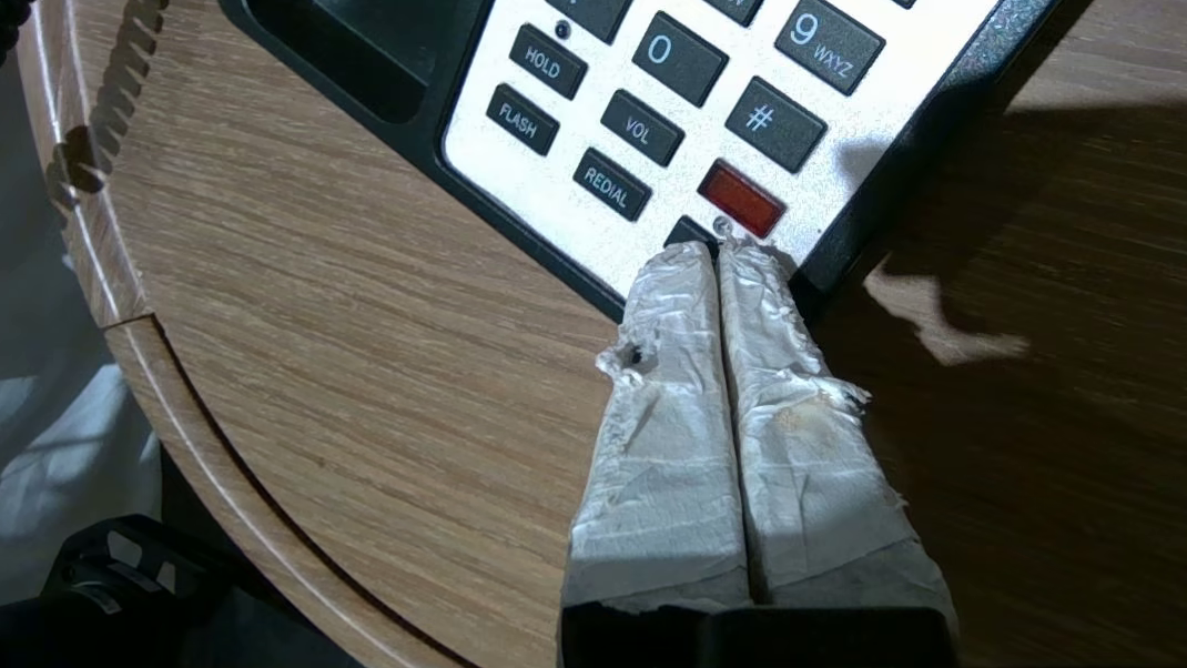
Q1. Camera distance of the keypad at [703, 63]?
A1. about 112mm

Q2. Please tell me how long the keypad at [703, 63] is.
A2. about 14mm

